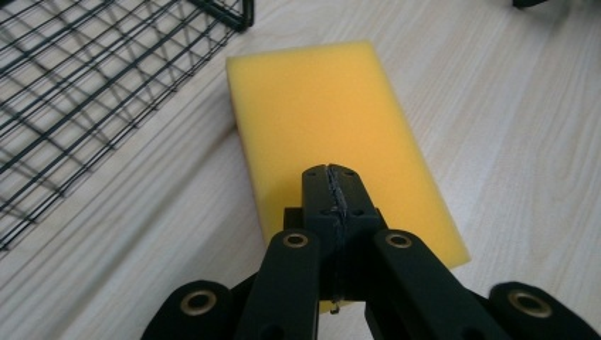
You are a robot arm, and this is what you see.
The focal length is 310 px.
**Say the depth of the spot at (37, 241).
(A) 6.4 centimetres (B) 12.2 centimetres**
B

**The spot at (285, 286) and the spot at (180, 234): which one is nearer to the camera?
(A) the spot at (180, 234) (B) the spot at (285, 286)**
B

**Estimate how far from the lens the spot at (508, 105) is.
(A) 37.4 centimetres (B) 18.4 centimetres**
B

**What's the depth to the spot at (401, 91)?
(A) 10.9 centimetres (B) 28.9 centimetres (C) 17.7 centimetres (D) 47.2 centimetres**
C

**how far the spot at (133, 251) from the spot at (401, 91)
(A) 29.5 centimetres (B) 15.8 centimetres (C) 8.5 centimetres**
B

